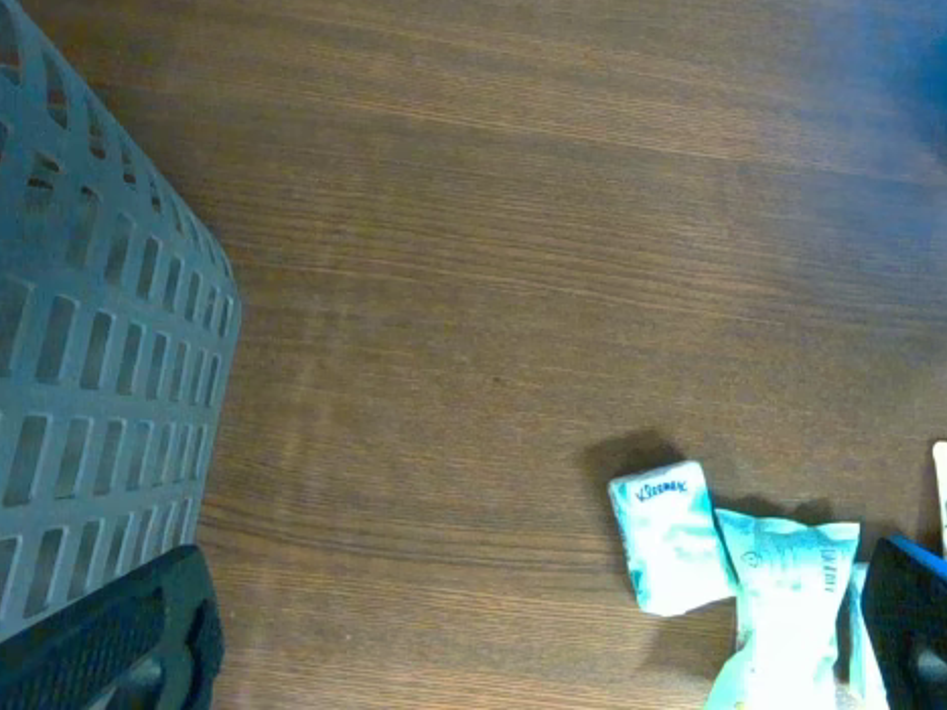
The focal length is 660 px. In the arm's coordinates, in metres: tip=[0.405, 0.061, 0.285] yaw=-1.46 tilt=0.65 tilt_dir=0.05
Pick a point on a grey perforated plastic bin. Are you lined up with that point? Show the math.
Grey perforated plastic bin: pixel (65, 303)
Where the gripper would land if lowered vertically: (520, 500)
Offset right in the picture ≈ -0.148 m
Offset up in the picture ≈ 0.067 m
Picture right, in the arm's axes = (cos(yaw), sin(yaw)) = (cos(-1.46), sin(-1.46)) = (0.111, -0.994)
Picture up, in the arm's axes = (-sin(yaw), cos(yaw)) = (0.994, 0.111)
Move = offset right × picture right + offset up × picture up = -0.148 × (0.111, -0.994) + 0.067 × (0.994, 0.111) = (0.050, 0.155) m
Target = tip + move = (0.405, 0.061) + (0.050, 0.155) = (0.455, 0.216) m
Length of the move = √(0.050² + 0.155²) = 0.163 m
Lined up (within 0.02 m)? 0.163 ≥ 0.02, so no
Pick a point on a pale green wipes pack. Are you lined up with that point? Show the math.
Pale green wipes pack: pixel (791, 558)
Where the gripper would land if lowered vertically: (520, 500)
Offset right in the picture ≈ 0.146 m
Offset up in the picture ≈ -0.029 m
Picture right, in the arm's axes = (cos(yaw), sin(yaw)) = (cos(-1.46), sin(-1.46)) = (0.111, -0.994)
Picture up, in the arm's axes = (-sin(yaw), cos(yaw)) = (0.994, 0.111)
Move = offset right × picture right + offset up × picture up = 0.146 × (0.111, -0.994) + (-0.029) × (0.994, 0.111) = (-0.013, -0.148) m
Target = tip + move = (0.405, 0.061) + (-0.013, -0.148) = (0.392, -0.087) m
Length of the move = √((-0.013)² + (-0.148)²) = 0.149 m
Lined up (within 0.02 m)? 0.149 ≥ 0.02, so no
